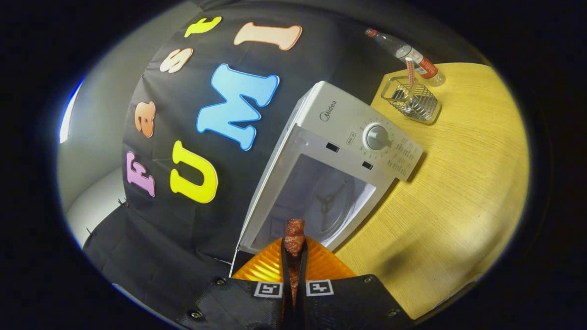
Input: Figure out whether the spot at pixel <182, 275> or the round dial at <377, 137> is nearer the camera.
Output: the round dial at <377, 137>
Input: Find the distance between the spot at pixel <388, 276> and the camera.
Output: 17.5 centimetres
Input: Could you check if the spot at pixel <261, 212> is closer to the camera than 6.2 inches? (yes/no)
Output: no
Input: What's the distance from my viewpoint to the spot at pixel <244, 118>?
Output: 59.0 centimetres
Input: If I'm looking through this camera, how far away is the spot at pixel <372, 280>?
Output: 5.6 centimetres
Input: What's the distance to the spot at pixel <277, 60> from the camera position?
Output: 48.3 centimetres
